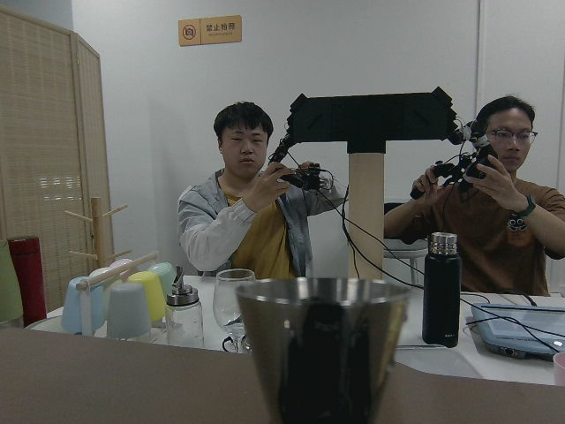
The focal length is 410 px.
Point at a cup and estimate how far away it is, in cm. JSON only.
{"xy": [128, 314], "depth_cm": 69.8}
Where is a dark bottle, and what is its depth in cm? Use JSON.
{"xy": [442, 269], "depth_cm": 79.8}
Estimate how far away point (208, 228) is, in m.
1.216
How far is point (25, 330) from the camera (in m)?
0.673
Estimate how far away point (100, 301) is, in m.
0.739
